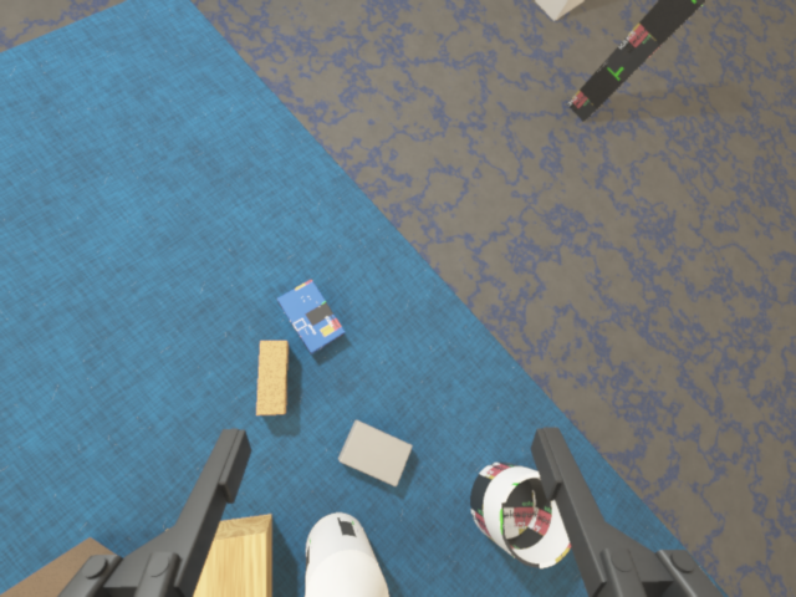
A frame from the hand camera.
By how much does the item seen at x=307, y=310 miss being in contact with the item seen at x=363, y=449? 0.088 m
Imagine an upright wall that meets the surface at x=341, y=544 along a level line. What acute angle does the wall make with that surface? 0°
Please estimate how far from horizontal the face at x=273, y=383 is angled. 0°
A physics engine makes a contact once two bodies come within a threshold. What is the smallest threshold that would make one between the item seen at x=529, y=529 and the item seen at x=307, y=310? 0.226 m
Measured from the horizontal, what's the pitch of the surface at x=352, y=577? 63°
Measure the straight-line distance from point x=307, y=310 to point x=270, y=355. 0.064 m
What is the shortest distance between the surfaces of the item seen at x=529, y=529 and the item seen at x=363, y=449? 0.090 m
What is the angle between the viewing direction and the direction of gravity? 19°
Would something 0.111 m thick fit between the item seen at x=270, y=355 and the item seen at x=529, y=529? yes
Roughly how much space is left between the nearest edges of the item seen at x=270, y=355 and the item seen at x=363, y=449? 0.073 m
